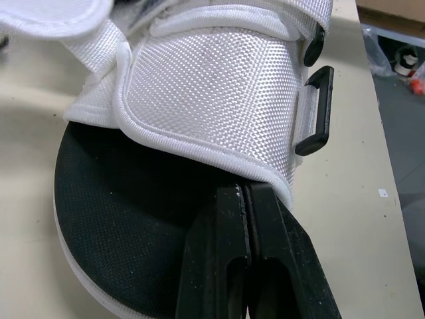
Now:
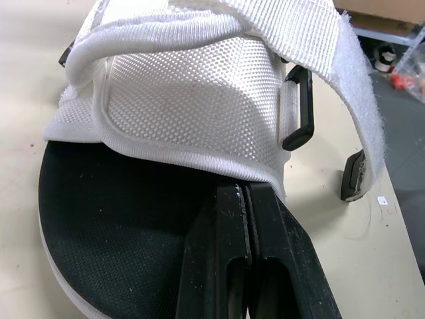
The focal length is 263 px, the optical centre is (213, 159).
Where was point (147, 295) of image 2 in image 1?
moved
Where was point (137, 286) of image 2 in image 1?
moved
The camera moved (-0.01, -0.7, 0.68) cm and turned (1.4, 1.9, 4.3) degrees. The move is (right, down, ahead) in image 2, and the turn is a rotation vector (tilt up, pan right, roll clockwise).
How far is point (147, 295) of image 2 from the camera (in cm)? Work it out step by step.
In image 1: it moved, so can't triangulate
Estimated depth ≈ 8.0 cm
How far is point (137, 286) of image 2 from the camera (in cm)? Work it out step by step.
In image 1: it moved, so can't triangulate
Estimated depth ≈ 8.2 cm
